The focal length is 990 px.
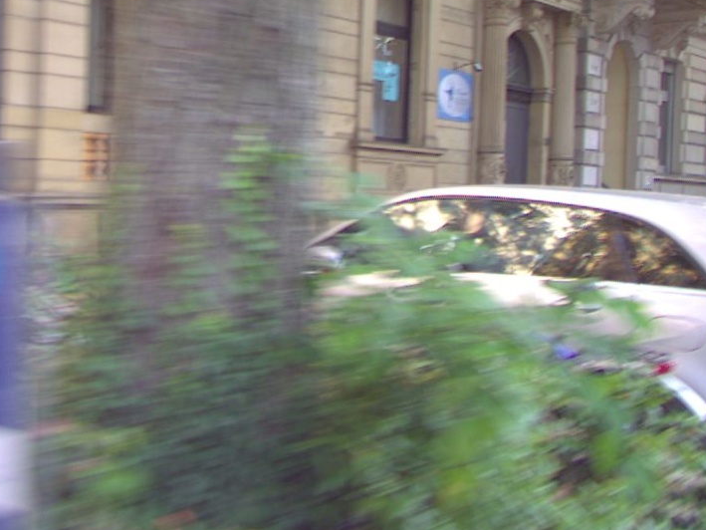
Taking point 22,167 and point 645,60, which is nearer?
point 22,167

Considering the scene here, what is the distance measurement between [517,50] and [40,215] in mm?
16168

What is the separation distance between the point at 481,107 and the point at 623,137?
524 centimetres

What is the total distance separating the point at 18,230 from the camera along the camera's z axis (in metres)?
1.94

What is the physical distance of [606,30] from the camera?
18.0 meters

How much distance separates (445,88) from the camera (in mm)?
14799

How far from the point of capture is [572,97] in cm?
1718

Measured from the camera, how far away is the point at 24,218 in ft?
6.39

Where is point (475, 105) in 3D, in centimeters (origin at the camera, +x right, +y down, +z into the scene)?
(174, -231, 1547)

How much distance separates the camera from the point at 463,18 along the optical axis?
15.1 m

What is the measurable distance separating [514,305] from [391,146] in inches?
361

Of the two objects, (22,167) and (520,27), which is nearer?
(22,167)

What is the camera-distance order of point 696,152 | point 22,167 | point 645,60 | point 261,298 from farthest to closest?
point 696,152 → point 645,60 → point 261,298 → point 22,167

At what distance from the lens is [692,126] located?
2146 cm

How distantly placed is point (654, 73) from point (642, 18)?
52.4 inches

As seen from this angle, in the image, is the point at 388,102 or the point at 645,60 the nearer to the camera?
the point at 388,102

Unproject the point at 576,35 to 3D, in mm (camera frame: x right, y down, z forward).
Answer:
(3453, -3587, 17065)

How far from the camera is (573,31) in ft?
56.2

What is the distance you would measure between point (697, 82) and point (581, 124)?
16.4 ft

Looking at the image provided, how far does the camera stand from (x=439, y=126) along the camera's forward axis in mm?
14641

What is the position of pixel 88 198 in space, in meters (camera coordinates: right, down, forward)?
(-0.43, -0.10, 1.59)

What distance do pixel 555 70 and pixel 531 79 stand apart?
38 centimetres

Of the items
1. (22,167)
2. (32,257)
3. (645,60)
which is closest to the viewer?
(22,167)
